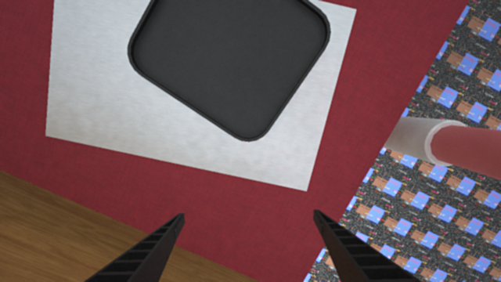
Query: From the jaws, how far left or right is the tray @ (230, 56)? Use a full sentence.
Result: The side-to-side move that centers the gripper on the tray @ (230, 56) is 37 millimeters to the left.
Query: how far left or right do the fingers have to go to be in line with point (121, 110)
Use a full sentence.
Result: To line the gripper up with point (121, 110), it needs to move 254 millimeters to the left.
Query: in gripper frame, up/down to the tray @ (230, 56)? Use a full sentence.
Result: In the end effector's frame, the tray @ (230, 56)'s up/down displacement from the approach line is 164 millimeters up.
Query: Teleop question: on the wrist feed, do I drive up or down to aim at point (121, 110)? Use a full sentence.
Result: To face point (121, 110) head-on, the arm should shift in its camera frame up.
Query: Point (299, 97) on the left side of the tool? (yes/no)
Result: no
Query: Please report the up or down distance, in the wrist camera image, between the gripper's pointing line and point (299, 97). Use a full sentence.
Result: From the hand camera's perspective, point (299, 97) is offset from the gripper centerline by 89 millimeters up.
Query: Is the tray @ (230, 56) beyond where the jaws end up after a 100 millimeters advance along their pointing direction? (yes/no)
Result: yes
Query: What lateral correction lines the TCP up with point (251, 85)? Use a full sentence.
Result: The arm's lateral step to align the jaws with point (251, 85) is 3 millimeters to the right.
